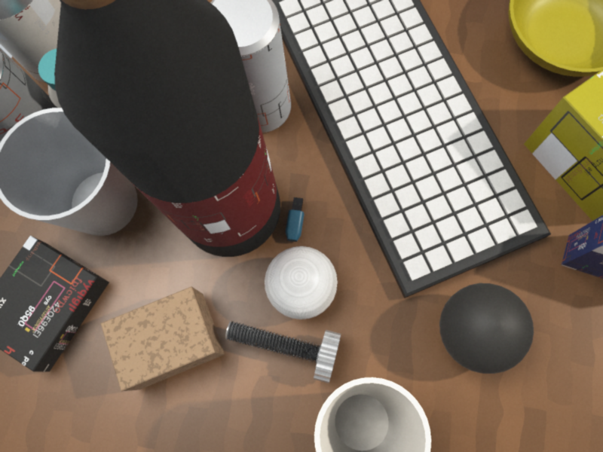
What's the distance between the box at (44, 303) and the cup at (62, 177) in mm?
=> Approximately 107 millimeters
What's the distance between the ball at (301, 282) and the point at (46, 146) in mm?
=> Approximately 227 millimeters
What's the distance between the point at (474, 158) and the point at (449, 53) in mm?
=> Approximately 102 millimeters
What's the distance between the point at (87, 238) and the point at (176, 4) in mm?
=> Approximately 309 millimeters
